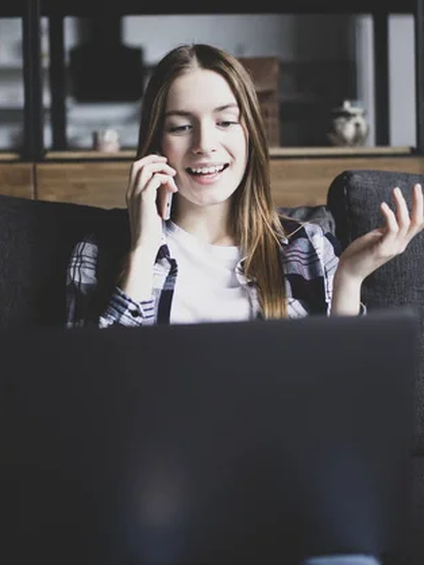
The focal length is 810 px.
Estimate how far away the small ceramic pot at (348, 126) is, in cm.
262.9
